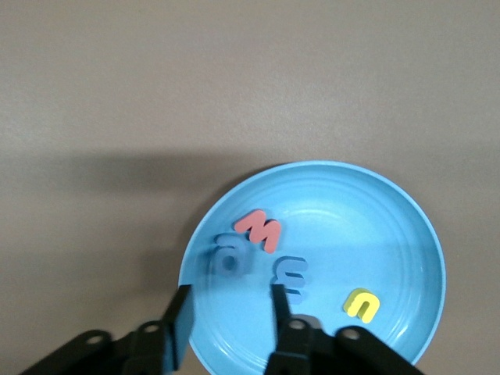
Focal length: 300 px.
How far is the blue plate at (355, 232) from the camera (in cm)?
21.6
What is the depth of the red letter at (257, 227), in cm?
23.4
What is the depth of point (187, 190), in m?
0.231
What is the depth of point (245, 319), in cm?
23.9
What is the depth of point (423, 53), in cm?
22.3
